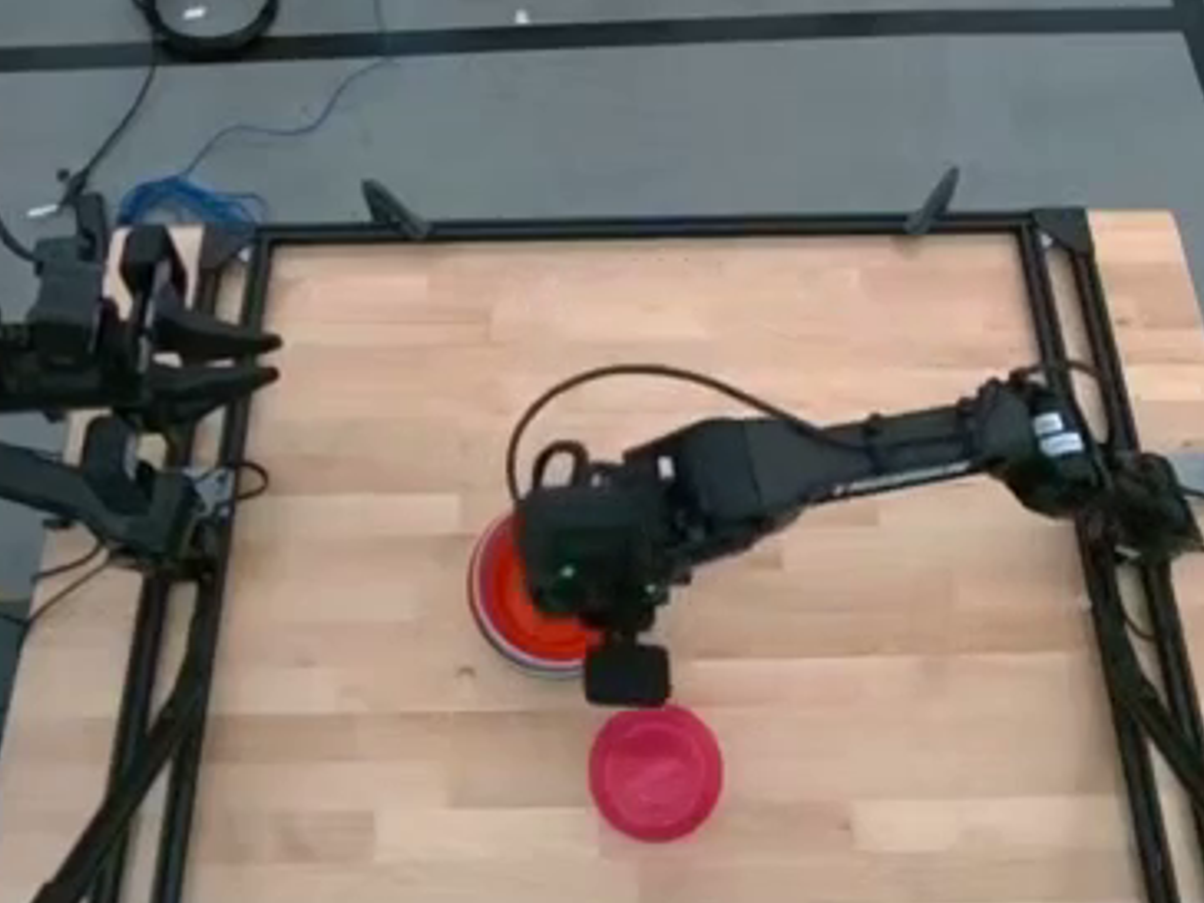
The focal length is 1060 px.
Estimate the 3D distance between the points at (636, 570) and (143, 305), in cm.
36.2
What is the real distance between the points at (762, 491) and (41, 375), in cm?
42.9
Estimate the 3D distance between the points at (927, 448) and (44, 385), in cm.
53.5
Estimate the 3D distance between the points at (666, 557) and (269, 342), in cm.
28.6
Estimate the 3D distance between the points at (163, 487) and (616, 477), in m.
0.41
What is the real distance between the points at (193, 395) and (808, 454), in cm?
38.0
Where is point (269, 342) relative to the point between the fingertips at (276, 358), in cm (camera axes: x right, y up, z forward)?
-0.5, 1.1, 0.3
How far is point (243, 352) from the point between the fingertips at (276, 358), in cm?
2.9
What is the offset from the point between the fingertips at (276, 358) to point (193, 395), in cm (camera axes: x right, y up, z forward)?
-4.5, -2.3, -1.8
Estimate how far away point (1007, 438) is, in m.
0.66
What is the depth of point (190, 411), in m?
0.66
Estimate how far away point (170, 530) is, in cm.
91.6
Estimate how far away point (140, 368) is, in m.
0.65
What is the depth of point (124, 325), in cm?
65.6
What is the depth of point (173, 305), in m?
0.66
